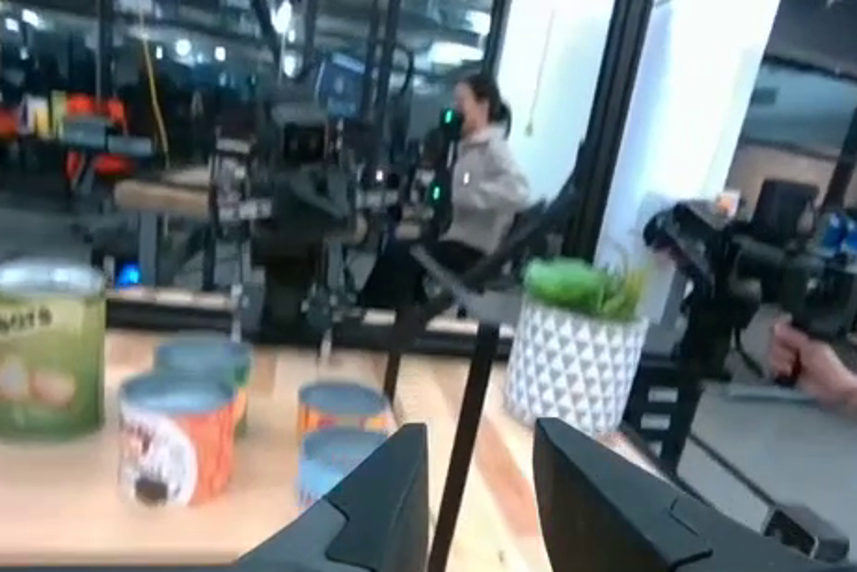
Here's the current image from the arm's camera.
Q: L/R offset to the yellow label at (13, 319) from the tips in m? Digits only. Use signs: + is left.
A: 0.244
Q: Tell me the along-axis distance from the gripper's tips to the yellow label at (13, 319). (in m) Digits only.
A: 0.227
